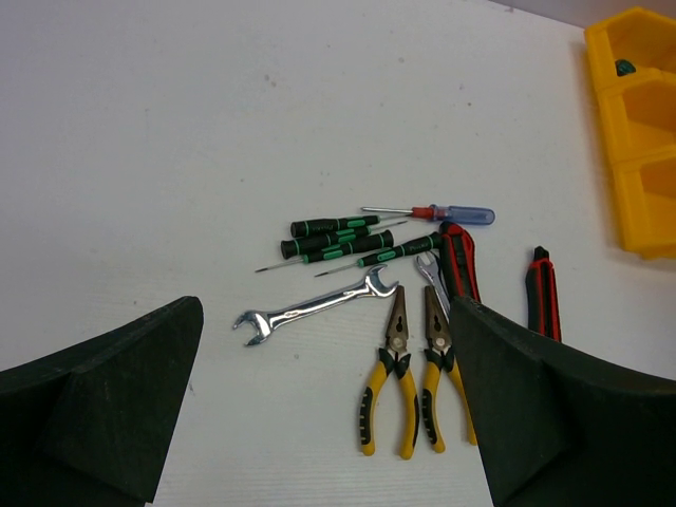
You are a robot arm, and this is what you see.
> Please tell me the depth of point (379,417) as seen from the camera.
Approximately 15.3 in.
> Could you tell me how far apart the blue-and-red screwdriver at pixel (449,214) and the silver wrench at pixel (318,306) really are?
Just about 7.3 in.
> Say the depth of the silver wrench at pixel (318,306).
I'd estimate 15.9 in.
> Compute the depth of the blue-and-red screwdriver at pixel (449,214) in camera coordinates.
Looks like 18.4 in.
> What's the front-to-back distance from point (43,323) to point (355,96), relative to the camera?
Point (355,96) sits 6.2 in further back.
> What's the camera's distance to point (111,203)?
Its depth is about 15.2 in.
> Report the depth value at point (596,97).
It's roughly 24.3 in from the lens.
